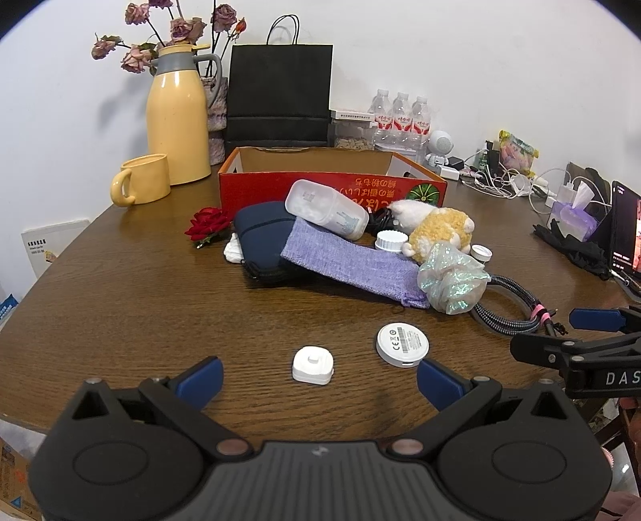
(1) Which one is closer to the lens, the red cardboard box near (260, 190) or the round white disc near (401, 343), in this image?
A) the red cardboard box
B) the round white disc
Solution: B) the round white disc
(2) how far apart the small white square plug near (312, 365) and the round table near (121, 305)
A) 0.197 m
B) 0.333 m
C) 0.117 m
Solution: A) 0.197 m
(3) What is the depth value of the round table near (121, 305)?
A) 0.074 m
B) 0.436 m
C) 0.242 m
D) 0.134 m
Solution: C) 0.242 m
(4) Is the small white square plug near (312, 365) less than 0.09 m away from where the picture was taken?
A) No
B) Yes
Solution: A) No
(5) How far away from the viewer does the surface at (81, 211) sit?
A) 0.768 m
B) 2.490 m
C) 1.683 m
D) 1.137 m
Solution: A) 0.768 m
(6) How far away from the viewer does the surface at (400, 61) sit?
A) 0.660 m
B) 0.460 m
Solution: A) 0.660 m
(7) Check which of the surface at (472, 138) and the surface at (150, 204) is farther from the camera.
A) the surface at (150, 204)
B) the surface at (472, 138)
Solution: B) the surface at (472, 138)
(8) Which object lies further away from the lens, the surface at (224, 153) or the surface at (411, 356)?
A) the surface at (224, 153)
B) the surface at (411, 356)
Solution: A) the surface at (224, 153)
